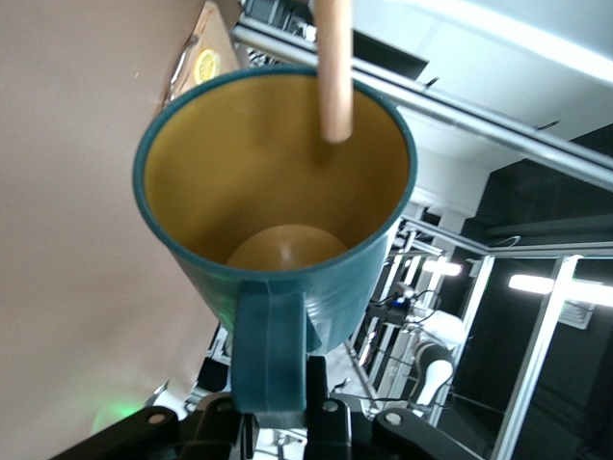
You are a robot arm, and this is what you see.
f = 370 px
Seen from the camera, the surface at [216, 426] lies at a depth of 106 millimetres.
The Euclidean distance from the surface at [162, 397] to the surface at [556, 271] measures 1428 millimetres.
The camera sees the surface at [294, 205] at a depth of 182 millimetres.
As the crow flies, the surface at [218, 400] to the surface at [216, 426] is 13 millimetres.
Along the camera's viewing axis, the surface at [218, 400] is 119 millimetres out.
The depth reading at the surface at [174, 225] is 130 millimetres.
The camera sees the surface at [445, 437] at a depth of 100 millimetres.
